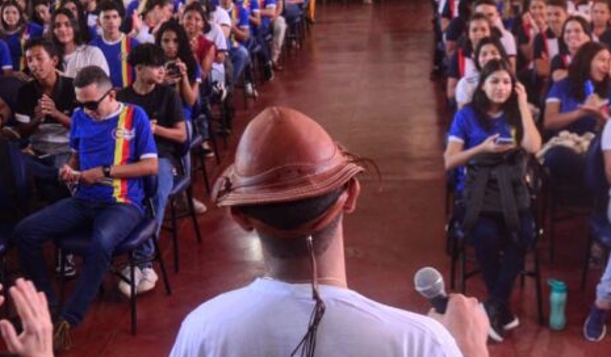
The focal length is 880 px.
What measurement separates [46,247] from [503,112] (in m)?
3.23

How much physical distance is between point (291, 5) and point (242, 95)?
317 cm

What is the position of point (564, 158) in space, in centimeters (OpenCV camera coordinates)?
(157, -12, 521)

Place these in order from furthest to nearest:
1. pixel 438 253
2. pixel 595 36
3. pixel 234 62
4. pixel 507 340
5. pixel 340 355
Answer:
1. pixel 234 62
2. pixel 595 36
3. pixel 438 253
4. pixel 507 340
5. pixel 340 355

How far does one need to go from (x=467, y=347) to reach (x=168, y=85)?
4.55 metres

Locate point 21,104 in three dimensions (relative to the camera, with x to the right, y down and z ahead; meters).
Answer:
(-1.95, -0.51, 6.43)

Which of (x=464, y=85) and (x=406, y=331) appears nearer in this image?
(x=406, y=331)

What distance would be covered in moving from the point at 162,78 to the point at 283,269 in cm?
459

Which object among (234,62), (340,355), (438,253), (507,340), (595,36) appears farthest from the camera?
(234,62)

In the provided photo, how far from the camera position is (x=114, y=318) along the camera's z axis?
506cm

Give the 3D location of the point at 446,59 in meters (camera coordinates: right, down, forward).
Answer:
(1.57, -1.33, 9.73)

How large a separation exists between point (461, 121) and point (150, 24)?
15.3ft

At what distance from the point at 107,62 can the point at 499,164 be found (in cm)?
384

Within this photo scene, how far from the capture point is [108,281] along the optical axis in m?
5.55

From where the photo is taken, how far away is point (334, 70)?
1189 cm

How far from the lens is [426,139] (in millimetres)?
8326

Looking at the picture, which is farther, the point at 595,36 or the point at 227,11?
the point at 227,11

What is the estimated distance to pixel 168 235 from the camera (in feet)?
20.9

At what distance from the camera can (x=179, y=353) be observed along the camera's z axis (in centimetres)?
160

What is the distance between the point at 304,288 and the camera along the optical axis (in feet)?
4.90

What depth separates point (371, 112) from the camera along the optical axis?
9.49 metres

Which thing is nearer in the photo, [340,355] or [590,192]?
[340,355]

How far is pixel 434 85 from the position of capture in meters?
10.6
